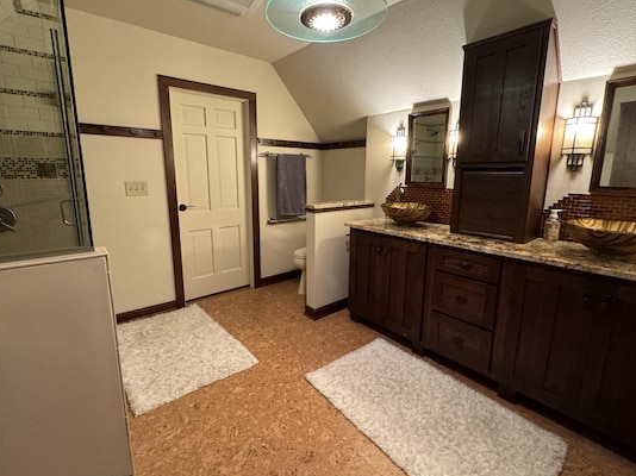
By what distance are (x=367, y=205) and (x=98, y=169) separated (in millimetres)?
2331

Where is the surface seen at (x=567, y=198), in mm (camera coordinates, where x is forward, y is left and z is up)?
(1942, -1626, 264)

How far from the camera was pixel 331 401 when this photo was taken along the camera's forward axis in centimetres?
177

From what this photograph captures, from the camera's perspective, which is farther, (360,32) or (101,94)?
(101,94)

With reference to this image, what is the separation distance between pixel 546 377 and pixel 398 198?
70.2 inches

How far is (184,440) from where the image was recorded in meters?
1.53

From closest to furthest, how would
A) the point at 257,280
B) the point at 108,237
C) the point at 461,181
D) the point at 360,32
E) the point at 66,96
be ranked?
the point at 66,96, the point at 360,32, the point at 461,181, the point at 108,237, the point at 257,280

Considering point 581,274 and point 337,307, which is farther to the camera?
point 337,307

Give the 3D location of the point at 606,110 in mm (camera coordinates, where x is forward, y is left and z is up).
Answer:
(1765, -1728, 769)

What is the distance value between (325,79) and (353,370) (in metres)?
2.58

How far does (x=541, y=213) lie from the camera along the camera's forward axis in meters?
2.00

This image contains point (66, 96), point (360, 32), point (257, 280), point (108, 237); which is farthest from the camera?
point (257, 280)

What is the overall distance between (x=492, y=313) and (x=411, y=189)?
1378 mm

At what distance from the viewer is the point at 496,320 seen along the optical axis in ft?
5.81

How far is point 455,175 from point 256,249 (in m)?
2.16

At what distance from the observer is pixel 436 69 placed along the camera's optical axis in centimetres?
223

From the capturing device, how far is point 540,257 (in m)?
1.56

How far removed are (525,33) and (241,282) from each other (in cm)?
319

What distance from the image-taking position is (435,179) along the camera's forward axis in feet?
8.64

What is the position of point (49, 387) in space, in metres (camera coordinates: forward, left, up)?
(1.07, 0.95, -0.53)

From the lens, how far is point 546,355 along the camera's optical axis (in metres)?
1.61

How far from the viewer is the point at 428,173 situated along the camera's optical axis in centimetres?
268

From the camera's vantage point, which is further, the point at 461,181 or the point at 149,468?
the point at 461,181
